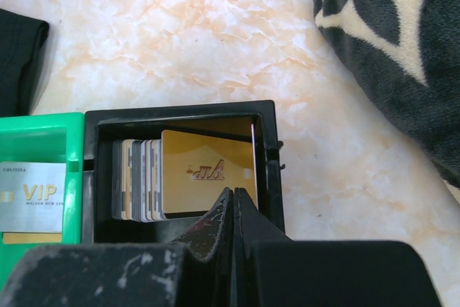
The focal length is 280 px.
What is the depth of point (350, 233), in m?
0.235
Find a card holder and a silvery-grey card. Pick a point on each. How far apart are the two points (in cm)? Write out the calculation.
Card holder: at (225, 121), depth ≈ 17.6 cm
Silvery-grey card: at (27, 206), depth ≈ 21.6 cm
Offset in the image plane ≈ 17.1 cm
Depth offset = 21.6 − 17.6 = 4.0 cm
Straight-line distance = √(offset in the image plane² + depth offset²) = √(17.1² + 4.0²) = 17.6 cm
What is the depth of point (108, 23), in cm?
26.9
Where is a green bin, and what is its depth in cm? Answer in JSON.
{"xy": [38, 137], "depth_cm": 18.1}
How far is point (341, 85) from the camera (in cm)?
25.6
